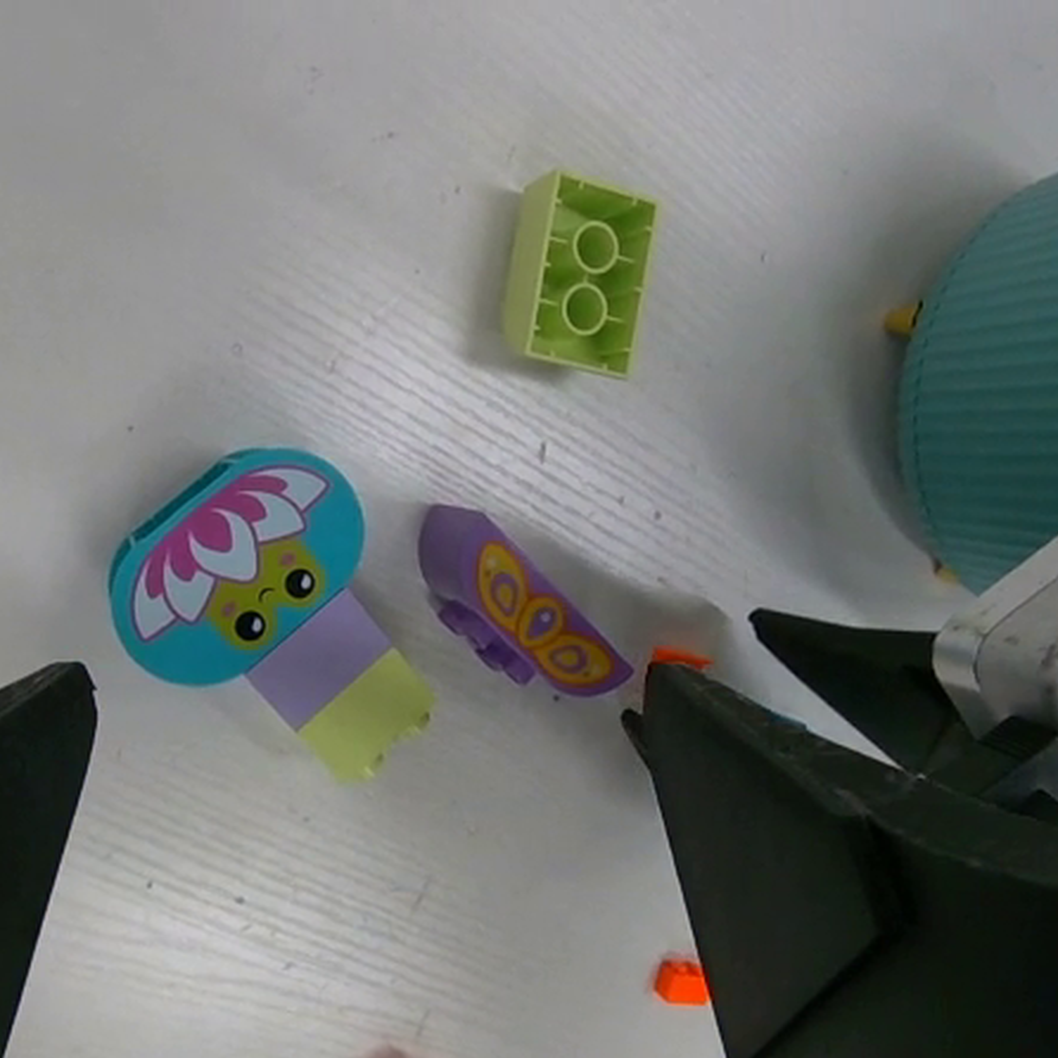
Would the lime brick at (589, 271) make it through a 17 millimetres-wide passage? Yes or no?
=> no
